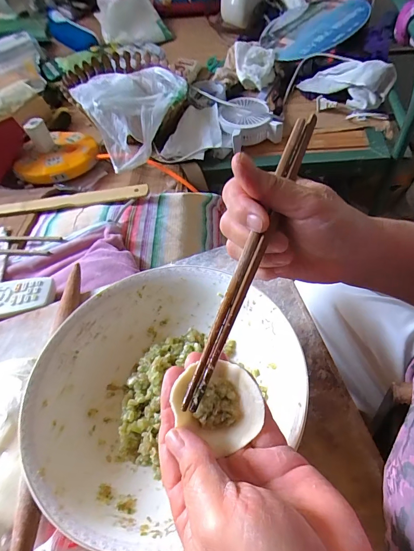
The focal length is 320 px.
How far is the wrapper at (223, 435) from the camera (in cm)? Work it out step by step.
Endpoints: (220, 359), (220, 457)
True size ≈ 5.8 cm
Apparent size = 457 − 359 = 98 px
Distance = focal length × true size ÷ apparent size = 320 × 5.8 ÷ 98 = 18.9 cm
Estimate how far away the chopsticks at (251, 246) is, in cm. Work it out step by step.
Endpoints: (309, 116), (189, 412)
True size ≈ 21.4 cm
Apparent size = √((309 − 189)² + (412 − 116)²) = 319 px
Distance = focal length × true size ÷ apparent size = 320 × 21.4 ÷ 319 = 21.5 cm
